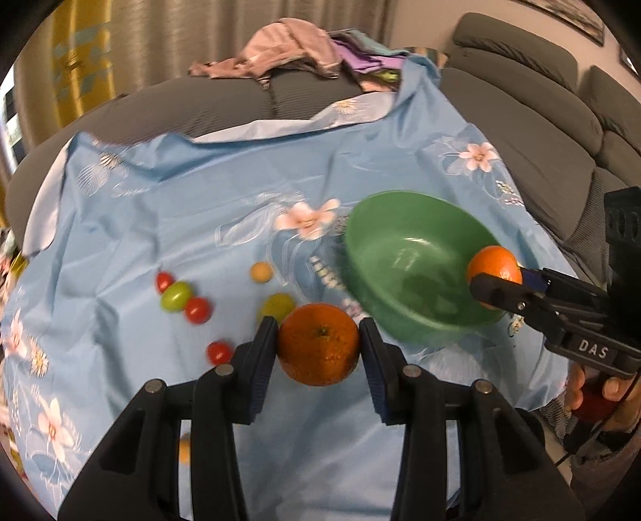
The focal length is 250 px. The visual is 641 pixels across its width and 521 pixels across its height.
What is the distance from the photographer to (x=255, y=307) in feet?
0.87

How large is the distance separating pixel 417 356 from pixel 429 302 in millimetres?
75

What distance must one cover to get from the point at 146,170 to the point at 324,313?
49.4 centimetres

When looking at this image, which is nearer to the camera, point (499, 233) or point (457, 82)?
point (499, 233)

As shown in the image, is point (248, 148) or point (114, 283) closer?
point (114, 283)

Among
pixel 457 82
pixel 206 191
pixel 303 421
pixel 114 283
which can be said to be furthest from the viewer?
pixel 457 82

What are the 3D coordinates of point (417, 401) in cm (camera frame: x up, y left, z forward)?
(-4.2, -2.9, 6.1)

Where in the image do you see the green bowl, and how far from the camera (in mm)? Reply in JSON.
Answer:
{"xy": [384, 244], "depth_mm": 324}

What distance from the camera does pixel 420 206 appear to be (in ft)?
1.03

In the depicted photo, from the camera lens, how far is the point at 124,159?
325 mm

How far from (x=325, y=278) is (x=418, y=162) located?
478 mm

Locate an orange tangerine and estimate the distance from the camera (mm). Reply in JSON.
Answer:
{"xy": [318, 350], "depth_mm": 99}

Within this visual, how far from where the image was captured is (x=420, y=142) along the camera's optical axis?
601 mm

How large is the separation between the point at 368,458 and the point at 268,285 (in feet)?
0.71

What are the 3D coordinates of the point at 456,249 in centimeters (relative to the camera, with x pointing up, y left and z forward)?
(1.9, -19.5, 31.6)

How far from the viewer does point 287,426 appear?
18.4 cm

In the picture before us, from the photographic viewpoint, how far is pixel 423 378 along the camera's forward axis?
7.0 centimetres

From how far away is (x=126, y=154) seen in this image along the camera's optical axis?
32.1 centimetres

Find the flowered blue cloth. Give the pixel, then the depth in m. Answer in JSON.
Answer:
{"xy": [200, 200], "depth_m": 0.379}

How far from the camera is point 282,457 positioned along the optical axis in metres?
0.16
